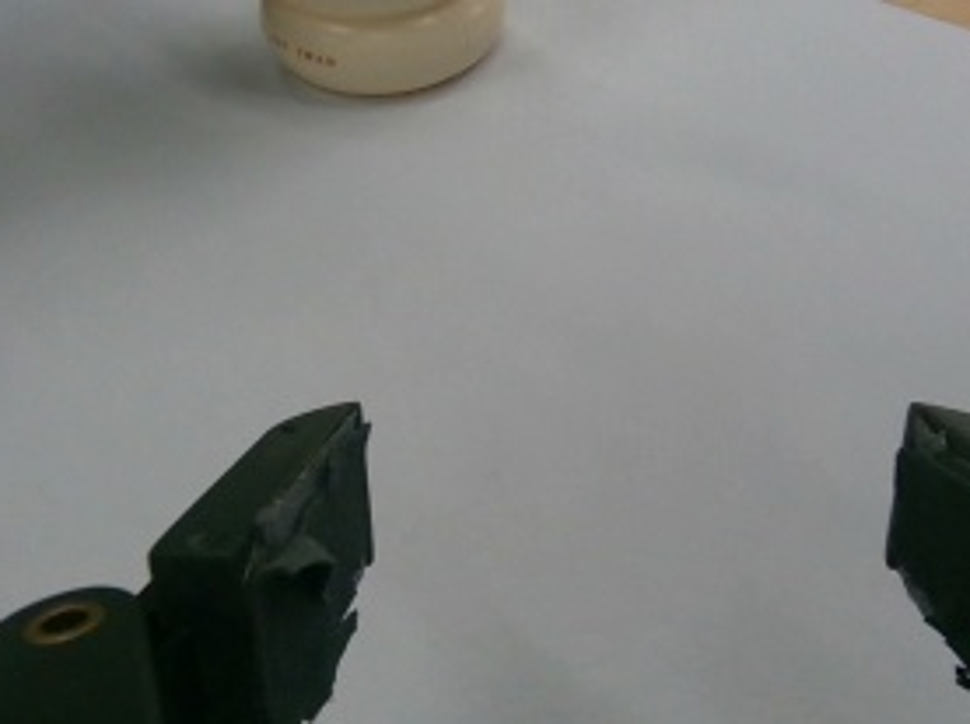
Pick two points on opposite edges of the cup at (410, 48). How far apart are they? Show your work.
Physical size: about 8.7 cm
Endpoints: (274, 48), (492, 48)
Size in pixels = 492 - 274 = 218 px
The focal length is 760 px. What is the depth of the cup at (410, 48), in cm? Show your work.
Depth = focal length * physical size / size in pixels = 760 * 8.7 / 218 = 30.3 cm
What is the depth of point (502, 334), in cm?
23.9
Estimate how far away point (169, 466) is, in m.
0.213
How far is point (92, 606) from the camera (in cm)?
6.9
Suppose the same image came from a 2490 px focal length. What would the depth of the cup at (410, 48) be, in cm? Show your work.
Depth = focal length * physical size / size in pixels = 2490 * 8.7 / 218 = 99.4 cm
